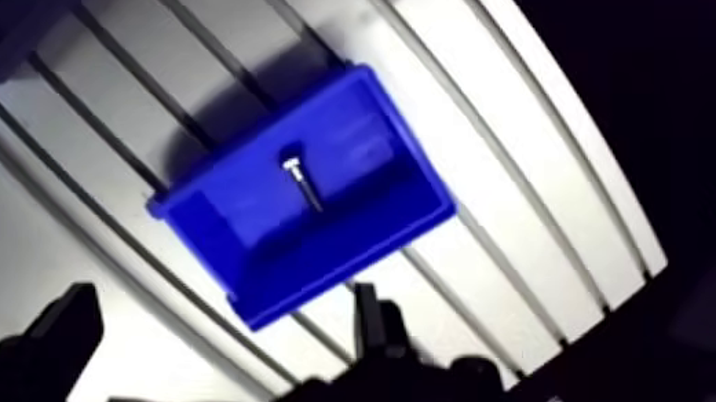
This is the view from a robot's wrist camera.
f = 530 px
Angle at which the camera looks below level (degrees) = 70°
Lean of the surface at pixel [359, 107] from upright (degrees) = 87°
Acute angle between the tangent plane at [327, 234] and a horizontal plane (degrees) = 81°
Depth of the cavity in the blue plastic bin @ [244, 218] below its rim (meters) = 0.073 m
